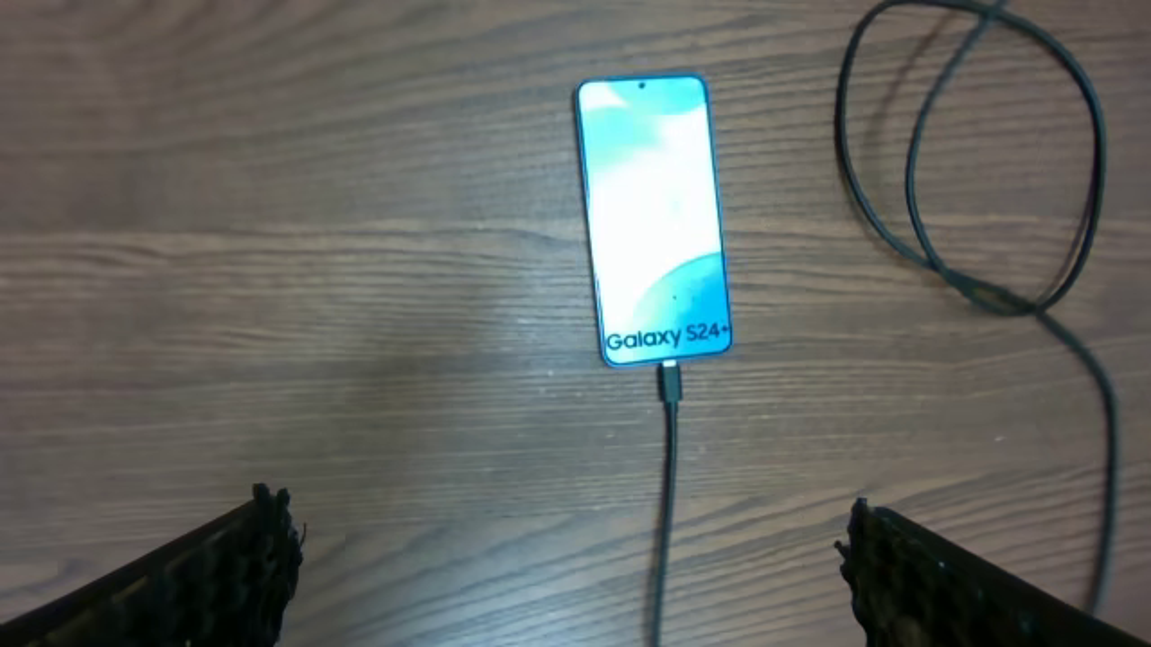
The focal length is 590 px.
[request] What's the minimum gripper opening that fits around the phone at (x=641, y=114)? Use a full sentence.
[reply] The phone at (x=641, y=114) has a width of 7.5 centimeters.
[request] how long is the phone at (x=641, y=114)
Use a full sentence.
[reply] Based on the photo, the length of the phone at (x=641, y=114) is estimated at 15.6 centimeters.
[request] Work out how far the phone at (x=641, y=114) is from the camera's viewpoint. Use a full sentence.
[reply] The phone at (x=641, y=114) lies at roughly 32.2 centimeters from the camera.
